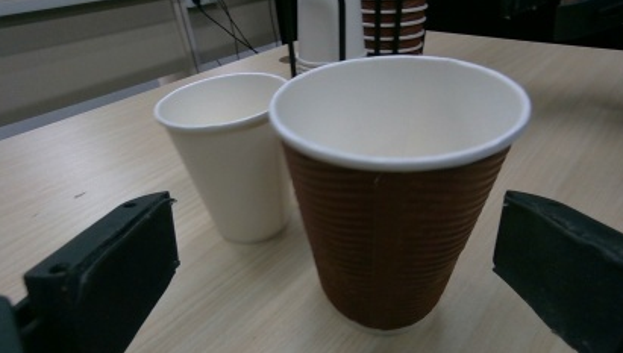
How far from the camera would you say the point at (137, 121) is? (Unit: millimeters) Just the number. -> 386
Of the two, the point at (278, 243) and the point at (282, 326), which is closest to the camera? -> point at (282, 326)
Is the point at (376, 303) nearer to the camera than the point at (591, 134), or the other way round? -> point at (376, 303)
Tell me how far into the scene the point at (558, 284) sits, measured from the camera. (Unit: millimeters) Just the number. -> 61
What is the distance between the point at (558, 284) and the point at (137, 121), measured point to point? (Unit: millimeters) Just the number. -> 420
